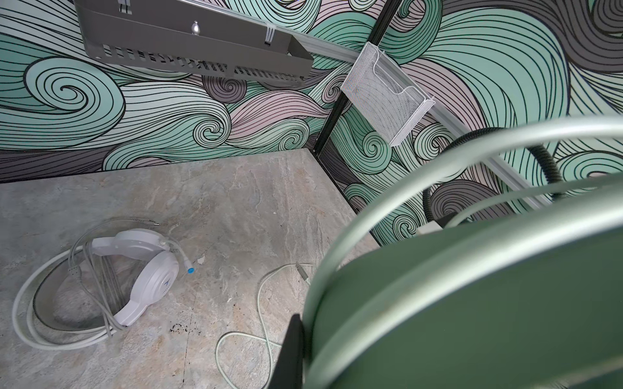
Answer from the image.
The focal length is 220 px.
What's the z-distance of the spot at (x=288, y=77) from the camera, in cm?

Roughly 51.8 cm from the viewpoint.

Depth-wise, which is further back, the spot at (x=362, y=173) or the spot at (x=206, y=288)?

The spot at (x=362, y=173) is the more distant one.

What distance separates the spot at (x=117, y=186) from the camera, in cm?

About 55.6 cm.

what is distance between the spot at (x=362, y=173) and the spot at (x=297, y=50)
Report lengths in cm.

Around 49.1 cm, point to point.

